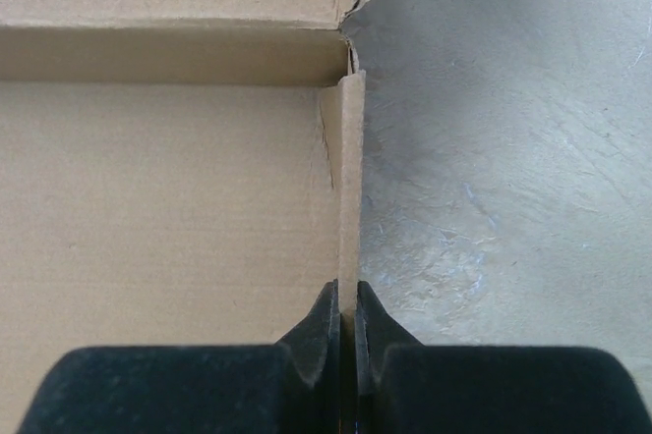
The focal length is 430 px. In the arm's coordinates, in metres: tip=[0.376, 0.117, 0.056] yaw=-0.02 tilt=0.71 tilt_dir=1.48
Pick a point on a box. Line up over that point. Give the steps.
Box: at (148, 85)
Spot straight below the gripper: (345, 257)
Offset right in the image ≈ -0.079 m
Offset up in the image ≈ 0.071 m
Image right, in the arm's axes = (cos(yaw), sin(yaw)) = (cos(-0.02), sin(-0.02)) = (1.000, -0.020)
Image up, in the arm's axes = (-sin(yaw), cos(yaw)) = (0.020, 1.000)
Move = offset right · image right + offset up · image up = -0.079 · (1.000, -0.020) + 0.071 · (0.020, 1.000) = (-0.078, 0.073) m
New position = tip + move = (0.376, 0.117) + (-0.078, 0.073) = (0.298, 0.190) m
Distance to move = √((-0.078)² + 0.073²) = 0.107 m
Lined up to begin with (within 0.02 m)? 0.107 ≥ 0.02, so no
